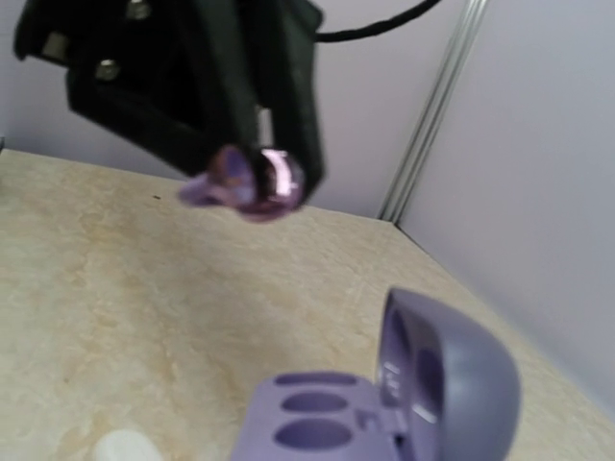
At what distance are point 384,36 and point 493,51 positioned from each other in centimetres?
20.6

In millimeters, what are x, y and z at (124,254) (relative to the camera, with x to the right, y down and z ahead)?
(-190, 25, 504)

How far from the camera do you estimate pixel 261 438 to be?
0.08 m

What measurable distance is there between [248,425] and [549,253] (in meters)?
0.72

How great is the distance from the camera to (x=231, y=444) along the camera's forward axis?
32.4 centimetres

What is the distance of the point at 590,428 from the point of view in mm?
493

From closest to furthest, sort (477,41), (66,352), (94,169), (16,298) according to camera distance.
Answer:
(66,352), (16,298), (94,169), (477,41)

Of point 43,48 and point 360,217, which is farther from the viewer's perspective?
point 360,217

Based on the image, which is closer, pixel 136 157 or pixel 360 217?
pixel 136 157

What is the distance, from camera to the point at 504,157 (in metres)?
0.80

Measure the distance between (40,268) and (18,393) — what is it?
0.16 m

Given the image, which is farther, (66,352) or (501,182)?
(501,182)

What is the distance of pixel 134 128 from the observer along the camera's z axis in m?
0.13

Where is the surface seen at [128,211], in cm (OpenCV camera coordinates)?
(-22.0, -2.4, 59.9)

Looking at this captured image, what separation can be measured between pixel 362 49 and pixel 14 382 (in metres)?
0.76

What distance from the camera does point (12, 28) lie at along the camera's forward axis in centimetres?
61.3

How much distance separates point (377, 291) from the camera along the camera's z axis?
2.118 feet

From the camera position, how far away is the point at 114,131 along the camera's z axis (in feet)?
0.43

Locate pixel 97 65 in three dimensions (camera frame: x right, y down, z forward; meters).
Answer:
(-0.061, -0.049, 0.135)

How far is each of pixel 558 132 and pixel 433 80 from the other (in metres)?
0.30

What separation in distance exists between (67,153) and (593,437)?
82.2 cm

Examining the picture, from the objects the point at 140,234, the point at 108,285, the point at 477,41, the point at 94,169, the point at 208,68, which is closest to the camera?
the point at 208,68

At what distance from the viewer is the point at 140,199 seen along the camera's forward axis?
2.135 feet
